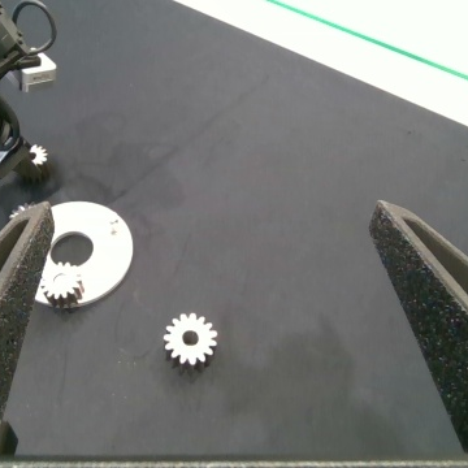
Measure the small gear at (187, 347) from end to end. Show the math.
True size: about 4.9 cm
Endpoints: (182, 366), (197, 316)
Size in the image = sqrt((197 - 182)^2 + (366 - 316)^2) = 52 px
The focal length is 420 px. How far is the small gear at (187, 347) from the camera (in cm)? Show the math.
Distance = focal length * true size / size in the image = 420 * 4.9 / 52 = 39.6 cm
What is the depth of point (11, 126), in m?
0.438
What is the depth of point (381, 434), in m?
0.384
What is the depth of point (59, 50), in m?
0.716
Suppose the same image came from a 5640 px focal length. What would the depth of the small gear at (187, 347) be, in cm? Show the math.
Distance = focal length * true size / size in the image = 5640 * 4.9 / 52 = 531.5 cm
